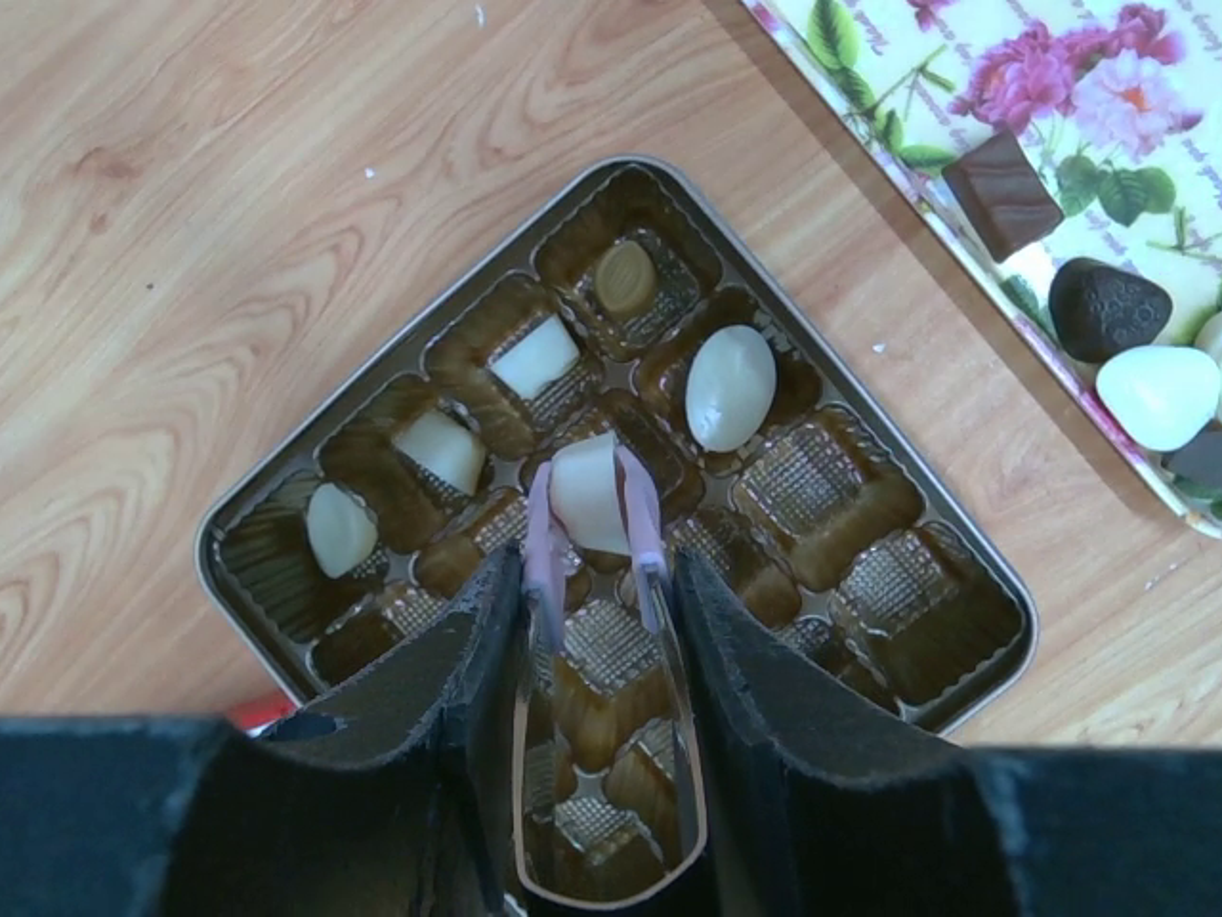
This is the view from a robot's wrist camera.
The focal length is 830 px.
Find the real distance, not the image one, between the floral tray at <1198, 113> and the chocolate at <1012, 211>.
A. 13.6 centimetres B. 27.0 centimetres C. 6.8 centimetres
C.
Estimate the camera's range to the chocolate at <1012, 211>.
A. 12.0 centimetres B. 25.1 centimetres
B.
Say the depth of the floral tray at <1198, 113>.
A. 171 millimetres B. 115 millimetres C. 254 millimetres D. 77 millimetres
C.
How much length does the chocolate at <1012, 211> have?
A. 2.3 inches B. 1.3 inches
B.
